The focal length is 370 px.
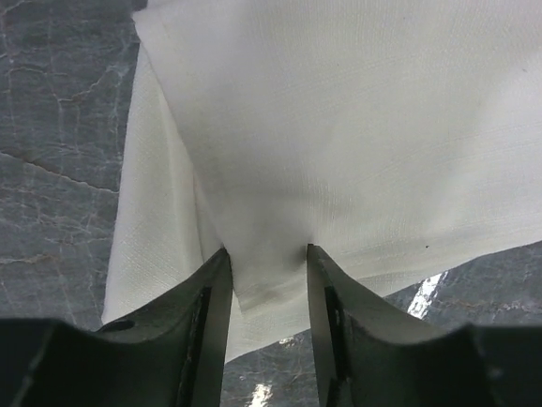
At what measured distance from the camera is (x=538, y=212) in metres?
0.164

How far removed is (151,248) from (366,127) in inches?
3.81

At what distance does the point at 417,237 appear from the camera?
0.159 meters

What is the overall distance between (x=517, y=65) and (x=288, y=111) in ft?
0.300

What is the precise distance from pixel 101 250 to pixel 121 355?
114mm

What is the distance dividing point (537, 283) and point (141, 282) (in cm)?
18.6

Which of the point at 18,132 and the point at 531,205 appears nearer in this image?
the point at 18,132

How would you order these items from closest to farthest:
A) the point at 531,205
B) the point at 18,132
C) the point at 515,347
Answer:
the point at 515,347, the point at 18,132, the point at 531,205

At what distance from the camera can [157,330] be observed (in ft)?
0.226

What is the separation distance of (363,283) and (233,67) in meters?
0.105

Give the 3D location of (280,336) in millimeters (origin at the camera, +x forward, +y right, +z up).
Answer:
(168, 5, -61)

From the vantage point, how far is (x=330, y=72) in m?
0.134

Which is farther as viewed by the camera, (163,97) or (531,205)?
(531,205)

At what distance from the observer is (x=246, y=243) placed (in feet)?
0.491

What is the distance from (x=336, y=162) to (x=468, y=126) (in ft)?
0.184

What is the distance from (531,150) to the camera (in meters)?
0.154

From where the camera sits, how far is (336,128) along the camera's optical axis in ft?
0.461

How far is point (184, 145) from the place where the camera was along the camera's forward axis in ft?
0.448

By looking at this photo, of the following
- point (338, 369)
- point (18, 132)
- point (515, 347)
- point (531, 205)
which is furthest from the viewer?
point (531, 205)

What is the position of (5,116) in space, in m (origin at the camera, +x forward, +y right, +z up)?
(0.128, -0.093, 0.030)

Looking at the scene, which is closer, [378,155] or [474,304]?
[378,155]

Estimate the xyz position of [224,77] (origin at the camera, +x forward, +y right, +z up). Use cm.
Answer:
(13.1, -1.6, 4.5)

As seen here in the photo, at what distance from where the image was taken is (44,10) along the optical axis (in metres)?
0.120
